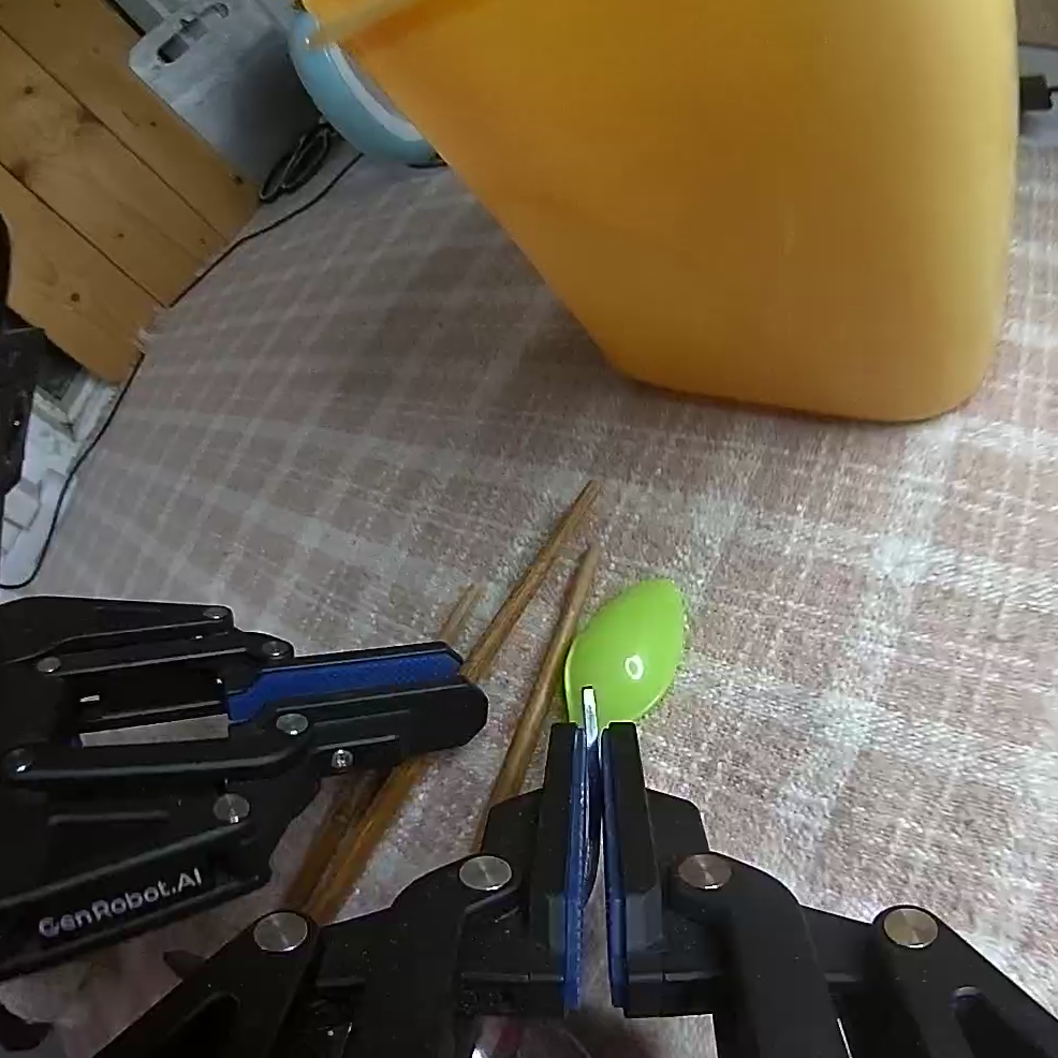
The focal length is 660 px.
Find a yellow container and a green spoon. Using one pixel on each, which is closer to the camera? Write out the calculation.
Yellow container: at (726, 93), depth ≈ 8.0 cm
Green spoon: at (626, 651), depth ≈ 14.6 cm
Depths: 8.0 < 14.6
Closer: yellow container
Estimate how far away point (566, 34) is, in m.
0.076
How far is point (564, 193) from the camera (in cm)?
11.8
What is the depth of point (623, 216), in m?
0.118
